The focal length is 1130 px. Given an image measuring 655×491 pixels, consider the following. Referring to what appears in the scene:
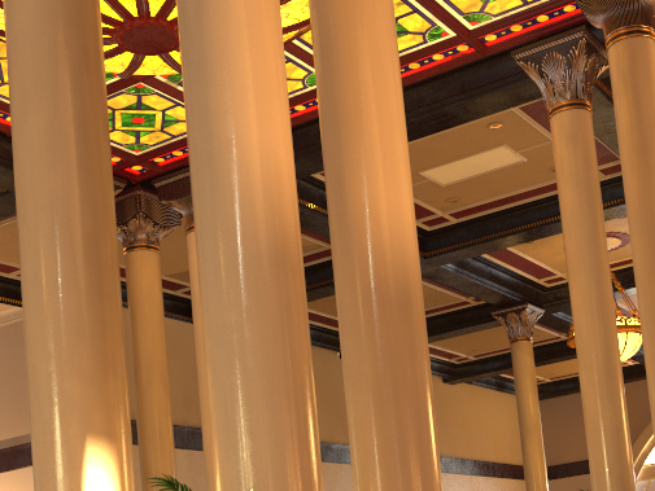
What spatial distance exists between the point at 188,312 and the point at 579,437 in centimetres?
1234

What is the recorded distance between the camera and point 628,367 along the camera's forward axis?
24.6 metres

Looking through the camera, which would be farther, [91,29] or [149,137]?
[149,137]

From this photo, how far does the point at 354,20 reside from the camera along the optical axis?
4.79 m

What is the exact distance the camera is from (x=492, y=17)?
32.2ft

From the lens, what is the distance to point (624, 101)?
27.4 ft

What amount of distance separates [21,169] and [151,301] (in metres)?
7.50

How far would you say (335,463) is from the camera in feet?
62.8

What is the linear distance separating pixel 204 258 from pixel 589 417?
224 inches

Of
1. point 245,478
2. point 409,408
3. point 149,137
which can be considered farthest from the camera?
point 149,137

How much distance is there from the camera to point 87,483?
4.01m

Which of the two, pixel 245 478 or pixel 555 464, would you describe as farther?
pixel 555 464

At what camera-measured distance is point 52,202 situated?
433cm

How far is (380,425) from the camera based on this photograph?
14.1ft

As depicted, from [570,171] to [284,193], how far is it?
588 centimetres

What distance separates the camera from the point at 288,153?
399 cm

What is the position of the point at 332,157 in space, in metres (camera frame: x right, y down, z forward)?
(0.02, -0.34, 4.69)

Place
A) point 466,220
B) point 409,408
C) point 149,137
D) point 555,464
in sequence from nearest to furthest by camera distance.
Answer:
1. point 409,408
2. point 149,137
3. point 466,220
4. point 555,464

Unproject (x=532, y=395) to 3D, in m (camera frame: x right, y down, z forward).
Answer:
(3.19, 2.28, 17.26)

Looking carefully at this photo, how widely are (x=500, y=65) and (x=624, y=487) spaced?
4014 mm

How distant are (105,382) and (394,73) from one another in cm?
171

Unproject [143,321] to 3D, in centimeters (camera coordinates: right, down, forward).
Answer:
(-184, 79, 1176)

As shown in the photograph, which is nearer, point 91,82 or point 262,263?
point 262,263
